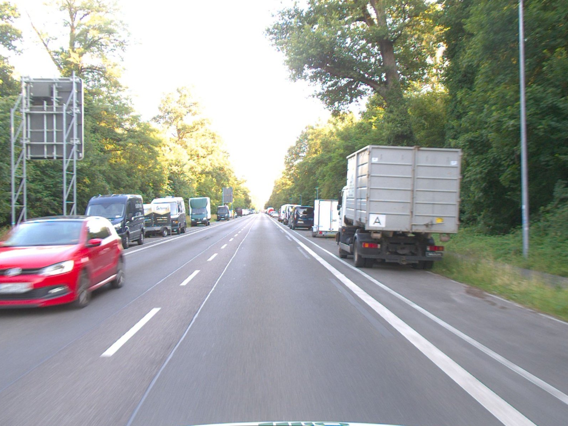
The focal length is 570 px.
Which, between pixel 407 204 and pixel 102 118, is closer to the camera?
pixel 407 204

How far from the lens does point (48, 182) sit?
3602 cm

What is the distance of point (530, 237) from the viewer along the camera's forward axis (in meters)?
20.3

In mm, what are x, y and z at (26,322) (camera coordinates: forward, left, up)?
(8386, 3800, -1534)

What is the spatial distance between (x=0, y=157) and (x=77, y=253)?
18.5 m

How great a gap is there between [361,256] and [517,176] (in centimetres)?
1001

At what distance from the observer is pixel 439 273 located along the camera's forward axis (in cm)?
1550

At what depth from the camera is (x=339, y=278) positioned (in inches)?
532

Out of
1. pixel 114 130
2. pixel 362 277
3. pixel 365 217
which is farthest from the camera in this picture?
pixel 114 130

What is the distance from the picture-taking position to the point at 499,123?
20.7m

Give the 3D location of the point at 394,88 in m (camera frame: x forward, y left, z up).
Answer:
(37.37, -7.15, 7.71)

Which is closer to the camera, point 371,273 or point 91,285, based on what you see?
point 91,285

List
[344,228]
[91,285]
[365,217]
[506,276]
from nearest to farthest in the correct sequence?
[91,285] → [506,276] → [365,217] → [344,228]

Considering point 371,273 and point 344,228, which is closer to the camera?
point 371,273

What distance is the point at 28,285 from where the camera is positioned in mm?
9287

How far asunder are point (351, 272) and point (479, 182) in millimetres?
13908

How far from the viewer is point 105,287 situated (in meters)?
10.4

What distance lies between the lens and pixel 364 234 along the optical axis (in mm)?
16518

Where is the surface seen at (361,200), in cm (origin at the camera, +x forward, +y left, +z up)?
(1585, -213, 32)

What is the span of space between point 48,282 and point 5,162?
18607mm

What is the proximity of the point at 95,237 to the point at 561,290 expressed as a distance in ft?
28.5

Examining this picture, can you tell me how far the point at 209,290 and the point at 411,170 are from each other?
6136 mm

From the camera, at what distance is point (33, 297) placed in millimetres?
9365
